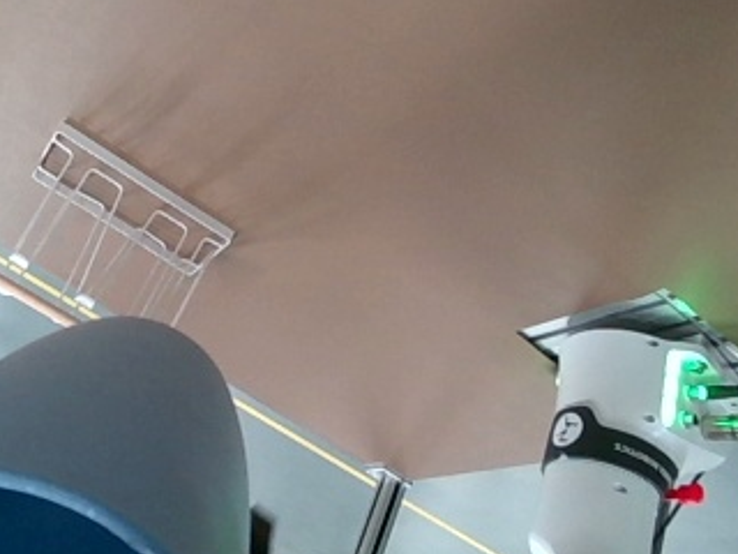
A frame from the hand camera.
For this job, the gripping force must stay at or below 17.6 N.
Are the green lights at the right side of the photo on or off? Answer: On
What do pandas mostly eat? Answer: Bamboo
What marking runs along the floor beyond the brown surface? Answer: A yellow line
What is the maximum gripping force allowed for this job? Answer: The maximum gripping force allowed is 17.6 N.
Work out how much farther the rack at <127, 222> lies from the camera than the spot at pixel <79, 3> does. Give it in mm. Answer in a sentence. Answer: Compared with the spot at pixel <79, 3>, the rack at <127, 222> is farther from the lens by 298 millimeters.
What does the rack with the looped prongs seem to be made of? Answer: Metal wire
